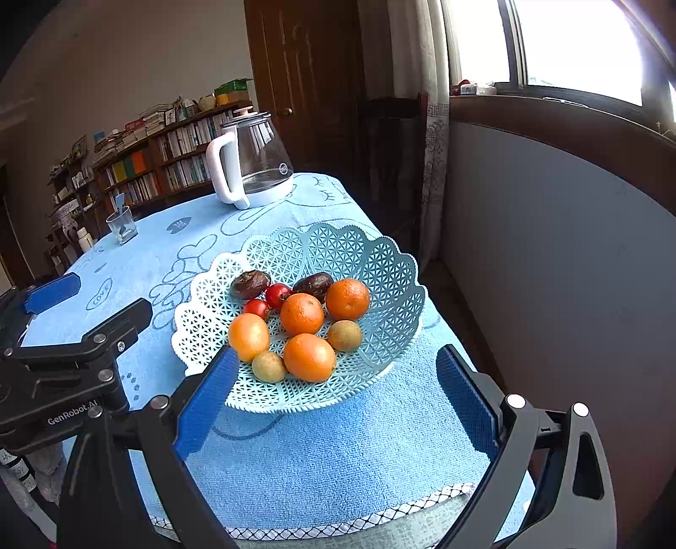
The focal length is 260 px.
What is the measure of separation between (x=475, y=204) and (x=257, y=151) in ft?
2.503

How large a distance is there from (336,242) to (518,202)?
61.5 centimetres

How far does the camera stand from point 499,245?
0.715 meters

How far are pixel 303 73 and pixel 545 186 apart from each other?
1.737 metres

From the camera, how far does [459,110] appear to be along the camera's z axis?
763 millimetres

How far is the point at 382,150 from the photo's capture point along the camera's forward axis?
46.44 inches

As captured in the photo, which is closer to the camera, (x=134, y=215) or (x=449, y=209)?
(x=449, y=209)

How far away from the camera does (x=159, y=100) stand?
4.372 feet

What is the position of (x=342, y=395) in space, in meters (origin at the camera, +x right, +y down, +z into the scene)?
(0.004, 0.066, 0.133)

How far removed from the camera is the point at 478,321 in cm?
89.7

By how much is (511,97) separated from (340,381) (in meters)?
0.795

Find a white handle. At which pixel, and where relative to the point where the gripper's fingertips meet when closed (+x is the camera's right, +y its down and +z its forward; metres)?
(215, 166), offset (-0.213, -0.231, 0.266)

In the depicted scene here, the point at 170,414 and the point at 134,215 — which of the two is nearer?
the point at 170,414

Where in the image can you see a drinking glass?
[121, 226]

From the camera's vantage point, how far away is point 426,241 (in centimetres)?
118.0

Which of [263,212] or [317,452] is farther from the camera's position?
[263,212]

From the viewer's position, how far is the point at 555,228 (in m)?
0.442

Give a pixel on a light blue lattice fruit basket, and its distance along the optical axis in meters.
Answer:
[380, 270], 0.252 meters

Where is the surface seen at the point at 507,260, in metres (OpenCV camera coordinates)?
(0.535, -0.048, 0.675)

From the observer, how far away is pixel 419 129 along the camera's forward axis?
915mm
